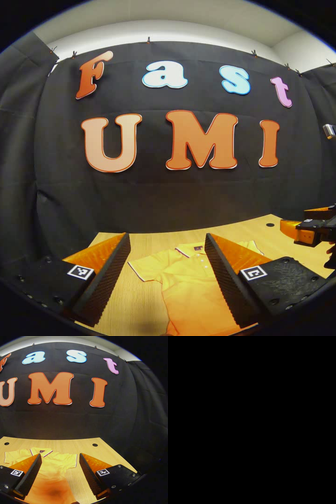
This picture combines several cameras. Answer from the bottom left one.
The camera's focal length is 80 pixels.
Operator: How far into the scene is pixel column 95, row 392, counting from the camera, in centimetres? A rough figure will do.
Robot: 62 cm
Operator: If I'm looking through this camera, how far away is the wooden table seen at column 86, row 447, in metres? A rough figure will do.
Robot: 0.60 m
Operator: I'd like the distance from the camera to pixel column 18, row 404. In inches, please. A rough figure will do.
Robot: 16 in
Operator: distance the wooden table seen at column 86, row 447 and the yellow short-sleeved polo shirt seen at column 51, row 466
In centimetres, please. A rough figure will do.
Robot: 35 cm
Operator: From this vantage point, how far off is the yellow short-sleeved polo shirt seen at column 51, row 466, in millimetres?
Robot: 308 mm
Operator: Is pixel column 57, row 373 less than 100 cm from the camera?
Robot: yes
